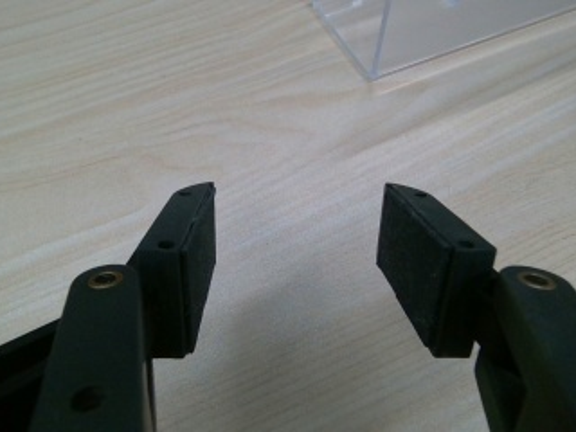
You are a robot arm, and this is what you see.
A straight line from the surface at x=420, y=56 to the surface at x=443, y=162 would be 55 mm long.
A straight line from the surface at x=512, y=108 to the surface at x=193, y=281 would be 156 mm long.
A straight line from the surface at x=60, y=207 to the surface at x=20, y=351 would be 101 mm long.
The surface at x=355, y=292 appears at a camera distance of 132 mm.
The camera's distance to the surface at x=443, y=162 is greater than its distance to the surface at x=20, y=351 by 91 mm.
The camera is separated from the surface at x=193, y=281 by 80 mm.
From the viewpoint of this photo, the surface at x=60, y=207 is 151 mm away.
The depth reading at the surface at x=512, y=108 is 168 mm.
